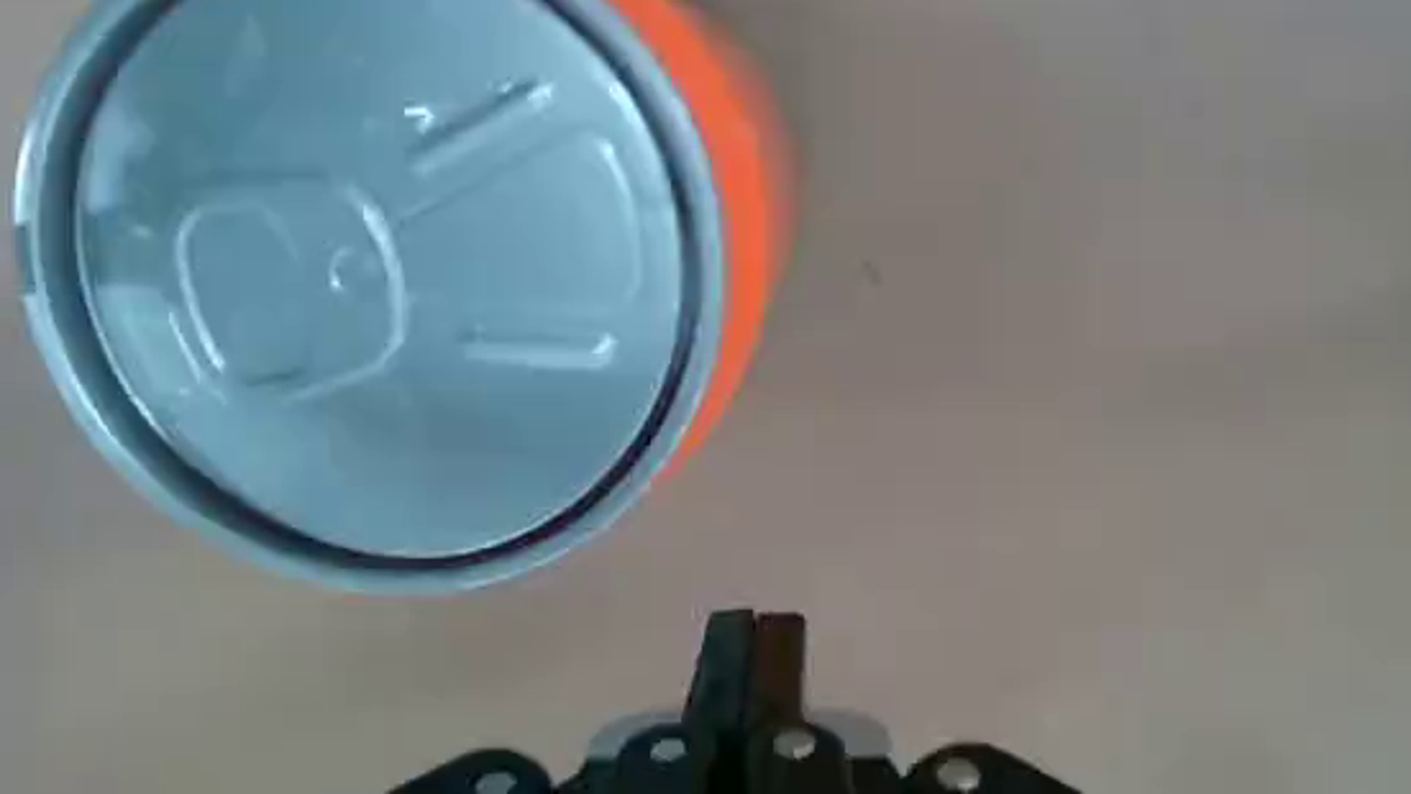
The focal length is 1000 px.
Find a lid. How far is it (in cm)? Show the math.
Position in the image: (390, 265)
Endpoints: (48, 99), (704, 376)
Size in the image = √((704 - 48)² + (376 - 99)²) = 712 px
Real size ≈ 15.8 cm
Depth = focal length · real size / size in the image = 1000 · 15.8 / 712 = 22.2 cm
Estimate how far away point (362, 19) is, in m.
0.21
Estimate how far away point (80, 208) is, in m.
0.23
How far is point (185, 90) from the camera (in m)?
0.22
